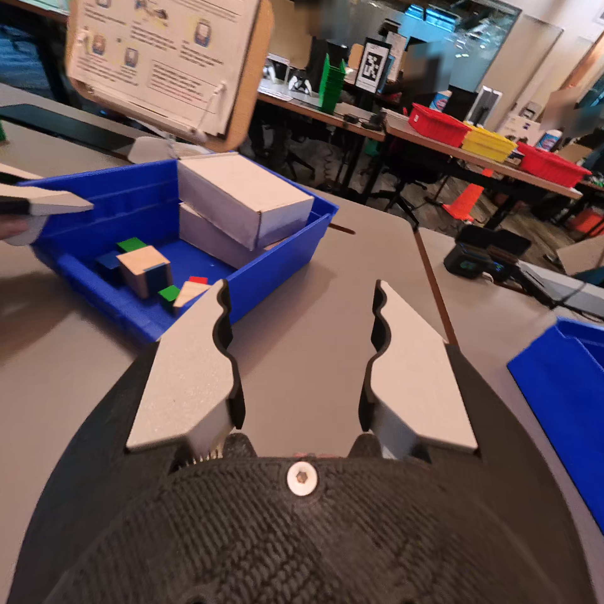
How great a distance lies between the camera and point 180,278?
0.34m

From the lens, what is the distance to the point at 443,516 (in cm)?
4.5

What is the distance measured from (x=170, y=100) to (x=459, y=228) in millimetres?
3151

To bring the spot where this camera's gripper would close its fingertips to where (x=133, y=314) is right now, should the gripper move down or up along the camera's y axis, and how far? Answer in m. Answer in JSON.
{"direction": "down", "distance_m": 0.026}

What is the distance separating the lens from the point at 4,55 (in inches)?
113.14

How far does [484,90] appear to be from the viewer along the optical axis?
98.34 inches

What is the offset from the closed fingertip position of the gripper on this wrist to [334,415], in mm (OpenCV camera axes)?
(34, 133, 113)

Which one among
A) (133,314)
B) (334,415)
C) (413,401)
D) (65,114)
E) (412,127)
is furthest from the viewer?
(412,127)

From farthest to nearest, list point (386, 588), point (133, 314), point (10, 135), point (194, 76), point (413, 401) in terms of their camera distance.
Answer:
point (10, 135) → point (194, 76) → point (133, 314) → point (413, 401) → point (386, 588)

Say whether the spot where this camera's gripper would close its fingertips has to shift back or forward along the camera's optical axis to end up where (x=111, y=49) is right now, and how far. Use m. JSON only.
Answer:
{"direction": "forward", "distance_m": 0.275}

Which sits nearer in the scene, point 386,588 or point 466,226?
point 386,588

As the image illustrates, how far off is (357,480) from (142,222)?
398 mm

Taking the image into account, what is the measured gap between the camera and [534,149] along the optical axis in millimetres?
1601

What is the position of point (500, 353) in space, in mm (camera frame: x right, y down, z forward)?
(321, 83, 410)

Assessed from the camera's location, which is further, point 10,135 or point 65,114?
point 65,114

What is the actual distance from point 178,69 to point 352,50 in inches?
121.66

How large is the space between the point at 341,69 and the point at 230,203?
1.77 metres

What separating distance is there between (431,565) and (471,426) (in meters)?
0.03

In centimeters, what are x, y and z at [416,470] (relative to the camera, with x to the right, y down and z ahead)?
(2.3, 3.4, 5.1)

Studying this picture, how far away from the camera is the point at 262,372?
0.909 feet

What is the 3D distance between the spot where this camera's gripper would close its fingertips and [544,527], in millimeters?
128

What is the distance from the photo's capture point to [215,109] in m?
0.43

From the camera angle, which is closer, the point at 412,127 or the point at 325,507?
the point at 325,507

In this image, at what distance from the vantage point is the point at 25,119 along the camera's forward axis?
20.55 inches

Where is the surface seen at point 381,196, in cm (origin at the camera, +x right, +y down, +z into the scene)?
(77.0, -102.5, 246.7)

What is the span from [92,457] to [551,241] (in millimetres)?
4763

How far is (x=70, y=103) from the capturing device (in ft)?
6.47
